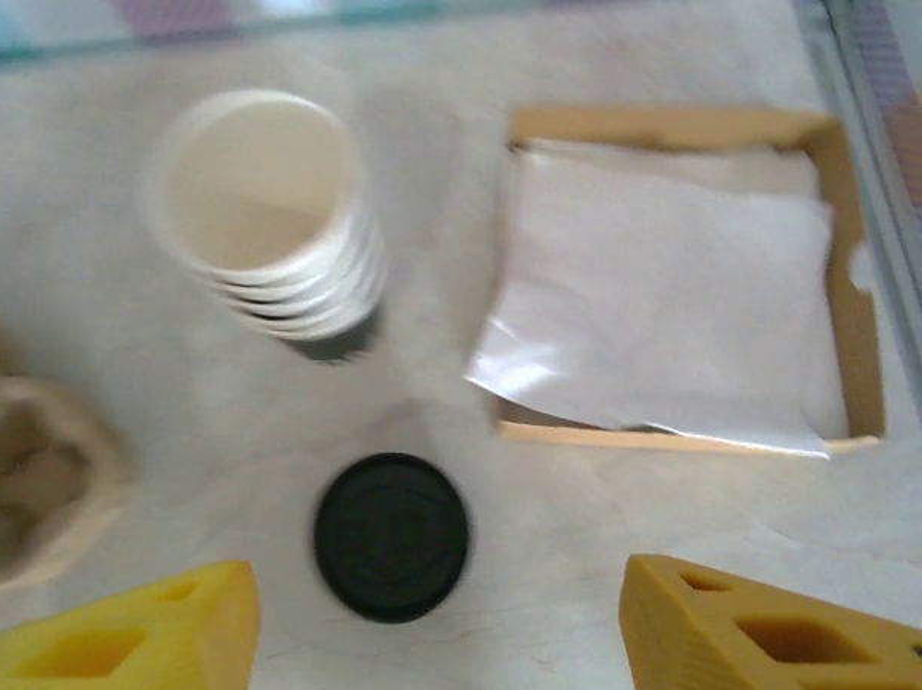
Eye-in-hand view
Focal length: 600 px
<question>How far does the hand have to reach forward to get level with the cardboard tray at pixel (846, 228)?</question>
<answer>About 12.0 inches.</answer>
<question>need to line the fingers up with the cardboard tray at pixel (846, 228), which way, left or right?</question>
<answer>Right.</answer>
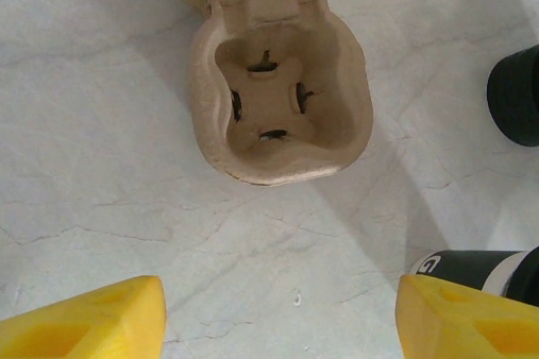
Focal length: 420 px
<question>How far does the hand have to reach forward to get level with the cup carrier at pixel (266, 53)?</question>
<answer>About 8.0 inches.</answer>
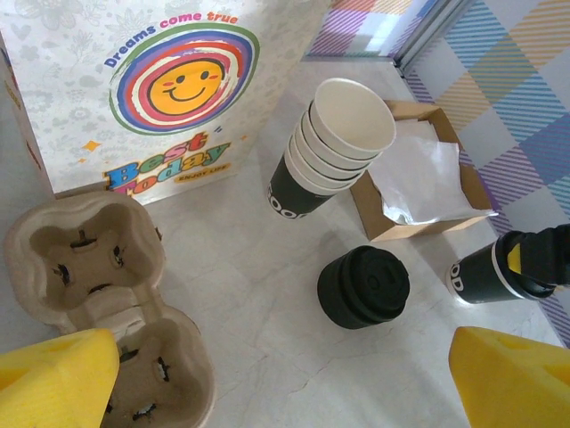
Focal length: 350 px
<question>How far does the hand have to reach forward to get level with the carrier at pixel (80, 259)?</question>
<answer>About 7.8 inches.</answer>
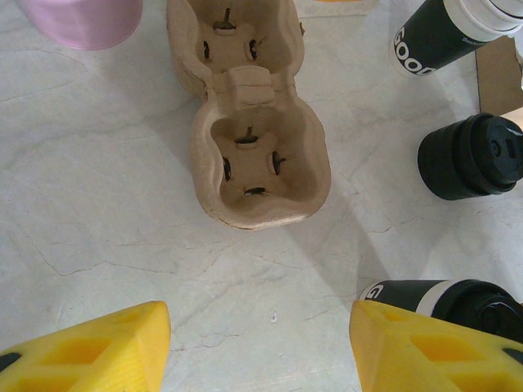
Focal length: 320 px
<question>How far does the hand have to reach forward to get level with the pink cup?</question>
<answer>About 9.1 inches.</answer>
